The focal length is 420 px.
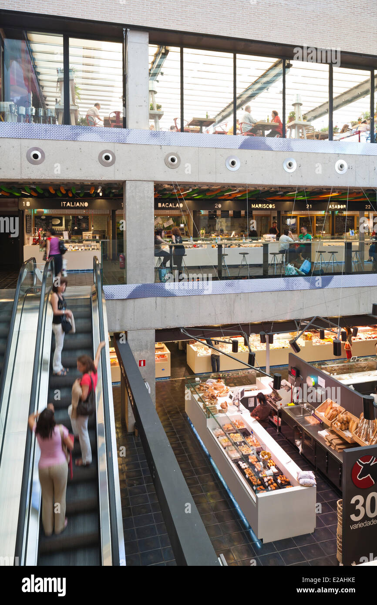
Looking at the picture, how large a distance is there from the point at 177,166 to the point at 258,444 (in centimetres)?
703

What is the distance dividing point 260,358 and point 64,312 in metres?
10.1

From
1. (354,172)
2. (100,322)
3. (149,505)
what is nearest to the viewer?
(100,322)

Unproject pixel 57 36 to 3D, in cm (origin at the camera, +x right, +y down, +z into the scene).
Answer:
(-326, -662, 1042)

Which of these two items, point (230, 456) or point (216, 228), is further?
point (216, 228)

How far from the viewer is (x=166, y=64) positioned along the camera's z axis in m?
11.1

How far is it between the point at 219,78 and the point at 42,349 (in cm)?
906

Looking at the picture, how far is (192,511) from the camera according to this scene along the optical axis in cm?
477

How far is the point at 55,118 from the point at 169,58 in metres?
3.49

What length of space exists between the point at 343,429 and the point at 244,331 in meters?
4.83

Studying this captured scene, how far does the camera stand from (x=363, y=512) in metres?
6.08

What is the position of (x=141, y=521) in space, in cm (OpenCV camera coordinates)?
(-88, 407, 779)

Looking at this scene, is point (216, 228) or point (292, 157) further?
point (216, 228)

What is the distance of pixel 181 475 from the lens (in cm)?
549

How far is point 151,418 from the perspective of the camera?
6969 mm

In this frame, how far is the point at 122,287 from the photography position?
1080 cm

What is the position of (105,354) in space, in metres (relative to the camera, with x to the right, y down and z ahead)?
(-1.28, 0.81, 6.46)

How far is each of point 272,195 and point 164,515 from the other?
1590 cm

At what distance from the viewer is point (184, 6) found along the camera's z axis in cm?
1052

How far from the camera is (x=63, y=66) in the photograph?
1054 cm

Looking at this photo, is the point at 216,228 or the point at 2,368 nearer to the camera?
the point at 2,368

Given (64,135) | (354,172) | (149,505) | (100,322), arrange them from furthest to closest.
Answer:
(354,172), (64,135), (149,505), (100,322)

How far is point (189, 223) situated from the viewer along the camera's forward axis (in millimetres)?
22234
